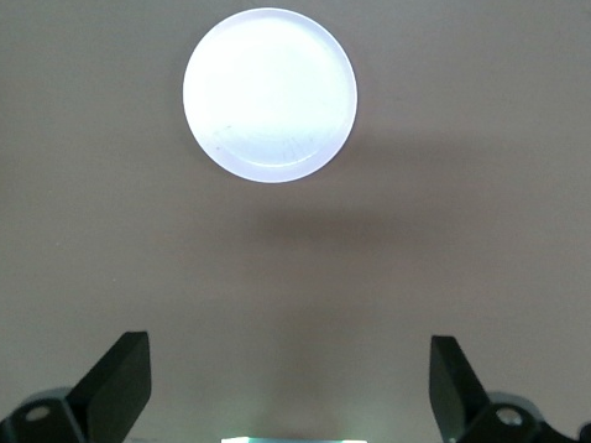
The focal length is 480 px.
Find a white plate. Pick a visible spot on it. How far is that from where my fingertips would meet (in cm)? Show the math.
Where the fingertips would meet: at (294, 347), depth ≈ 16.4 cm
White plate: at (268, 87), depth ≈ 51.8 cm
Forward = object depth - fingertip depth = 51.8 - 16.4 = 35.4 cm
Right of the fingertips ≈ -5.1 cm
Down from the fingertips ≈ -15.2 cm
Total distance = √(forward² + right² + down²) = √(35.4² + (-5.1)² + (-15.2)²) = 38.9 cm
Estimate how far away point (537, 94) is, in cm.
52.8
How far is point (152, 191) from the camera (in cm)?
55.4
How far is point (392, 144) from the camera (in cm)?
54.1
